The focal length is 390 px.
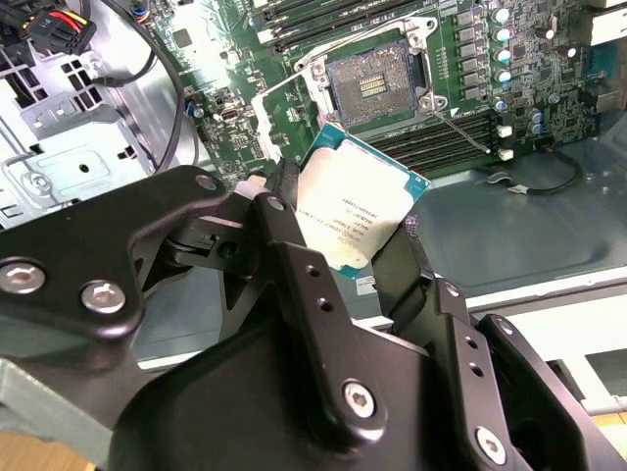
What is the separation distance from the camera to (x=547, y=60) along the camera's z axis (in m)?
0.274

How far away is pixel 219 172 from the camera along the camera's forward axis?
0.334 metres

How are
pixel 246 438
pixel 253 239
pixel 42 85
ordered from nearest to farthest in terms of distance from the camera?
pixel 246 438, pixel 253 239, pixel 42 85

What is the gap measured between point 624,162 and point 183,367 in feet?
0.935

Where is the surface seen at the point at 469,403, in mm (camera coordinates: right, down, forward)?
(30, 33, 74)

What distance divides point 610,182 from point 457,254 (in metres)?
0.111

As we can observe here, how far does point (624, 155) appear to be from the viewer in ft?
0.782

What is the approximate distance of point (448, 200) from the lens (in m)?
0.307

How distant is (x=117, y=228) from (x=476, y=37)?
27.9 cm

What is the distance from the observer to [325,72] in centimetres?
28.0

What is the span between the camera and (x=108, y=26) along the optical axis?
28.3 centimetres

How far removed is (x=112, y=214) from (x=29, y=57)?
0.792ft

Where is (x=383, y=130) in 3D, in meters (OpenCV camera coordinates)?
(0.056, -0.081, 0.306)

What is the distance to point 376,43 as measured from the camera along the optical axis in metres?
0.271

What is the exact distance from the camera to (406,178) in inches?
5.61

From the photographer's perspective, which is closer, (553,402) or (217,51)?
(553,402)

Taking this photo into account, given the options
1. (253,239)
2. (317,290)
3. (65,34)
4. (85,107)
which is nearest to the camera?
(317,290)

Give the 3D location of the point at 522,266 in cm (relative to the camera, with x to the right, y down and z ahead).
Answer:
(12.4, 2.0, 22.8)

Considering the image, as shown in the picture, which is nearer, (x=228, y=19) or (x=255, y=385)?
(x=255, y=385)

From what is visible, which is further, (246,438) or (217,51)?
(217,51)

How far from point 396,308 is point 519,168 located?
0.235m

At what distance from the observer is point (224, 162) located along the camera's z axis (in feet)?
1.078
